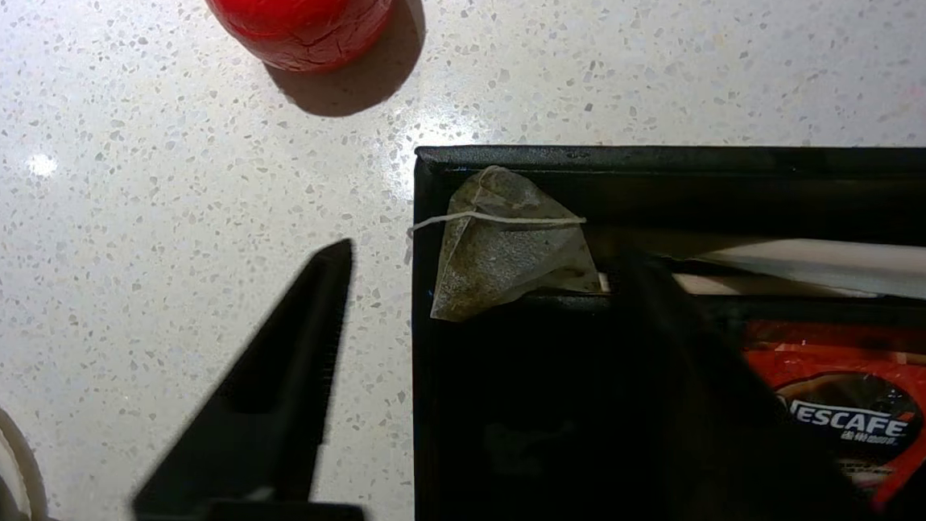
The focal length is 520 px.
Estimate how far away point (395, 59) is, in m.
0.226
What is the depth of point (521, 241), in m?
0.127
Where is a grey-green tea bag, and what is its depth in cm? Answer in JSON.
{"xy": [508, 251], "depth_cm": 12.7}
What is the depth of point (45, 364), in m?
0.250
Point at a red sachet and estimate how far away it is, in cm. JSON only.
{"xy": [843, 405], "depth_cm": 15.4}
